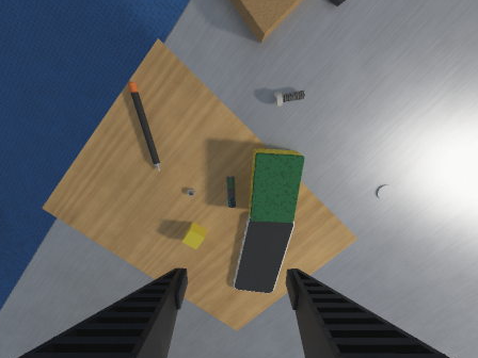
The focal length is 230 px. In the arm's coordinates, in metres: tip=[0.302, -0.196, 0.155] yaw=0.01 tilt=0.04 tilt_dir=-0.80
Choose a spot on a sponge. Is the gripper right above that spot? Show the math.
Sponge: at (274, 184)
Where the gripper would land: (233, 169)
Gap right in the image ≈ 0.050 m
Gap up in the image ≈ -0.008 m
Image right, in the arm's axes = (cos(yaw), sin(yaw)) = (cos(0.01), sin(0.01)) = (1.000, 0.010)
Image up, in the arm's axes = (-sin(yaw), cos(yaw)) = (-0.010, 1.000)
Move = gap right × image right + gap up × image up = 0.050 × (1.000, 0.010) + (-0.008) × (-0.010, 1.000) = (0.050, -0.007) m
Target = tip + move = (0.302, -0.196) + (0.050, -0.007) = (0.352, -0.203) m
Distance to move = √(0.050² + (-0.007)²) = 0.050 m
Lined up (within 0.02 m)? 0.050 ≥ 0.02, so no
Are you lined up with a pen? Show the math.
Pen: at (144, 124)
Where the gripper would land: (233, 169)
Gap right in the image ≈ -0.108 m
Gap up in the image ≈ 0.059 m
Image right, in the arm's axes = (cos(yaw), sin(yaw)) = (cos(0.01), sin(0.01)) = (1.000, 0.010)
Image up, in the arm's axes = (-sin(yaw), cos(yaw)) = (-0.010, 1.000)
Move = gap right × image right + gap up × image up = -0.108 × (1.000, 0.010) + 0.059 × (-0.010, 1.000) = (-0.109, 0.058) m
Target = tip + move = (0.302, -0.196) + (-0.109, 0.058) = (0.193, -0.138) m
Distance to move = √((-0.109)² + 0.058²) = 0.123 m
Lined up (within 0.02 m)? 0.123 ≥ 0.02, so no
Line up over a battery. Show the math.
Battery: at (230, 191)
Where the gripper would land: (233, 169)
Gap right in the image ≈ -0.004 m
Gap up in the image ≈ -0.026 m
Image right, in the arm's axes = (cos(yaw), sin(yaw)) = (cos(0.01), sin(0.01)) = (1.000, 0.010)
Image up, in the arm's axes = (-sin(yaw), cos(yaw)) = (-0.010, 1.000)
Move = gap right × image right + gap up × image up = -0.004 × (1.000, 0.010) + (-0.026) × (-0.010, 1.000) = (-0.004, -0.026) m
Target = tip + move = (0.302, -0.196) + (-0.004, -0.026) = (0.298, -0.222) m
Distance to move = √((-0.004)² + (-0.026)²) = 0.026 m
Lined up before the move (within 0.02 m)? 0.026 ≥ 0.02, so no
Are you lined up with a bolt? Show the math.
Bolt: at (288, 97)
Where the gripper would land: (233, 169)
Gap right in the image ≈ 0.063 m
Gap up in the image ≈ 0.090 m
Image right, in the arm's axes = (cos(yaw), sin(yaw)) = (cos(0.01), sin(0.01)) = (1.000, 0.010)
Image up, in the arm's axes = (-sin(yaw), cos(yaw)) = (-0.010, 1.000)
Move = gap right × image right + gap up × image up = 0.063 × (1.000, 0.010) + 0.090 × (-0.010, 1.000) = (0.062, 0.091) m
Target = tip + move = (0.302, -0.196) + (0.062, 0.091) = (0.364, -0.105) m
Distance to move = √(0.062² + 0.091²) = 0.110 m
Lined up (within 0.02 m)? 0.110 ≥ 0.02, so no
